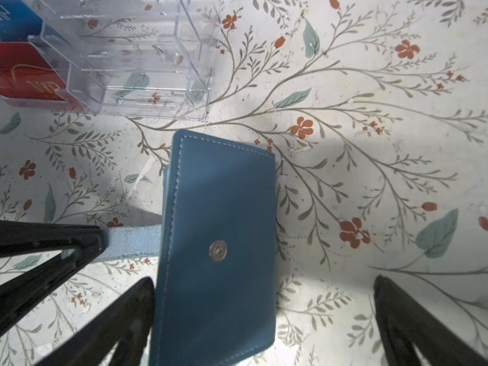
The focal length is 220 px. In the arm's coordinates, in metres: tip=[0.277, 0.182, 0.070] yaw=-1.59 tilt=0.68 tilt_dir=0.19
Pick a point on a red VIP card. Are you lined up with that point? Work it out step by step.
Red VIP card: at (13, 70)
Where the gripper would land if lowered vertically: (278, 260)
Error right in the picture ≈ -0.203 m
Error up in the picture ≈ 0.133 m
Picture right, in the arm's axes = (cos(yaw), sin(yaw)) = (cos(-1.59), sin(-1.59)) = (-0.019, -1.000)
Picture up, in the arm's axes = (-sin(yaw), cos(yaw)) = (1.000, -0.019)
Move = error right × picture right + error up × picture up = -0.203 × (-0.019, -1.000) + 0.133 × (1.000, -0.019) = (0.137, 0.200) m
Goal = tip + move = (0.277, 0.182) + (0.137, 0.200) = (0.414, 0.382) m
Distance to move = √(0.137² + 0.200²) = 0.242 m
Lined up (within 0.02 m)? 0.242 ≥ 0.02, so no
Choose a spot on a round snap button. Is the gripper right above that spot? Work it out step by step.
Round snap button: at (218, 251)
Where the gripper would land if lowered vertically: (278, 260)
Error right in the picture ≈ -0.024 m
Error up in the picture ≈ 0.013 m
Picture right, in the arm's axes = (cos(yaw), sin(yaw)) = (cos(-1.59), sin(-1.59)) = (-0.019, -1.000)
Picture up, in the arm's axes = (-sin(yaw), cos(yaw)) = (1.000, -0.019)
Move = error right × picture right + error up × picture up = -0.024 × (-0.019, -1.000) + 0.013 × (1.000, -0.019) = (0.013, 0.024) m
Goal = tip + move = (0.277, 0.182) + (0.013, 0.024) = (0.290, 0.206) m
Distance to move = √(0.013² + 0.024²) = 0.027 m
Lined up (within 0.02 m)? 0.027 ≥ 0.02, so no
